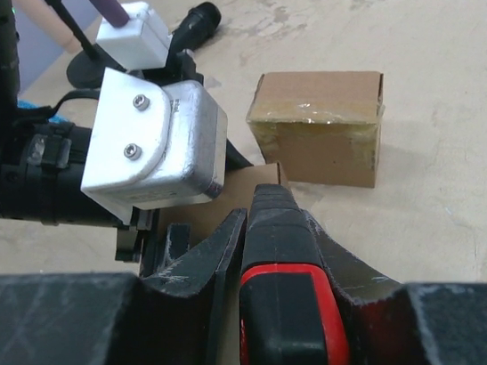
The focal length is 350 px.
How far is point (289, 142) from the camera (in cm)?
32.3
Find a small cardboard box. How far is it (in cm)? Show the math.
Position in the image: (314, 121)
Edge pixels: (251, 129), (379, 129)
Size in the image = 379 - 251 = 128 px
Physical size ≈ 11.0 cm
Depth = focal length * physical size / size in the image = 350 * 11.0 / 128 = 30.1 cm
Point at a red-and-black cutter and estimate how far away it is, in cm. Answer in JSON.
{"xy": [292, 332], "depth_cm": 6.3}
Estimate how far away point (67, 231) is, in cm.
40.7
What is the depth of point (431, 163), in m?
0.36
